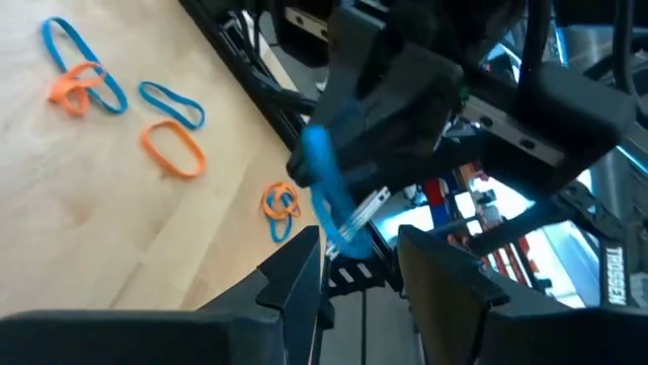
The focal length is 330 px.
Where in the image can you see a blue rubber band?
[320, 188]

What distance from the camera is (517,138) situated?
14.8 centimetres

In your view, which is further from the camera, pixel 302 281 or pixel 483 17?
pixel 483 17

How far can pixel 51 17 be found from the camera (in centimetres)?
25.2

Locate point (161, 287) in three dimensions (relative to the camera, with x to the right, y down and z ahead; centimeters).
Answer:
(-12.8, 7.9, 25.3)

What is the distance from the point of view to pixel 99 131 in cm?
25.5

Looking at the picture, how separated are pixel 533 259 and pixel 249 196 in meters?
3.978

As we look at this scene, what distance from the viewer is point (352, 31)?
0.149 m

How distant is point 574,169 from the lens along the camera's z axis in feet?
0.446

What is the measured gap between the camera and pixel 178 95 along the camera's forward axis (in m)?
0.344

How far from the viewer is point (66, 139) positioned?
23.1 centimetres

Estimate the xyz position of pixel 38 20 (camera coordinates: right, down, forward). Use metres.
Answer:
(-0.216, -0.124, 0.244)

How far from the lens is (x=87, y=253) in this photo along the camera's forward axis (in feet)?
0.709

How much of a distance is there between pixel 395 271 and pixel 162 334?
70.5 cm

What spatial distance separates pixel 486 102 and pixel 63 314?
0.164 meters

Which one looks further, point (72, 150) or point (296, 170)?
point (72, 150)

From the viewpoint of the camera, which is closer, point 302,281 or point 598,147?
point 302,281

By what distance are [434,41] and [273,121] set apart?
38.1 centimetres
